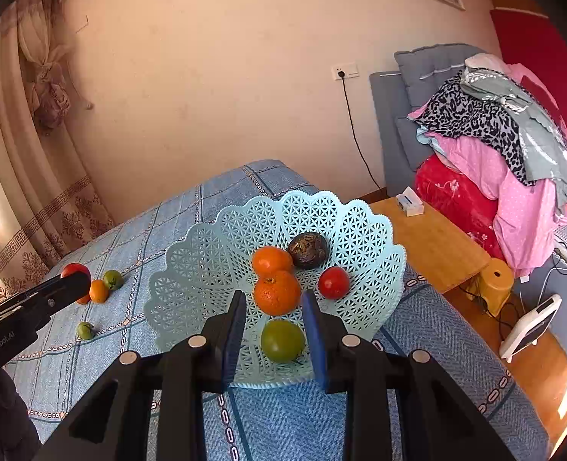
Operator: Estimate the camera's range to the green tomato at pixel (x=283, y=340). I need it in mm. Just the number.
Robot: 126
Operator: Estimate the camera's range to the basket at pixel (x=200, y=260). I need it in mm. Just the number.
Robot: 235
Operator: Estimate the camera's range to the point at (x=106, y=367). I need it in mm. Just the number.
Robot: 183
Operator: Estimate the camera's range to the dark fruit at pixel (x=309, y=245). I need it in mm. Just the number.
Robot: 224
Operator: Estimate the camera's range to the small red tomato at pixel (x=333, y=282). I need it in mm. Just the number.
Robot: 185
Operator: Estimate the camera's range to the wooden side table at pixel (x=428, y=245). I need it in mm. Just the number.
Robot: 778
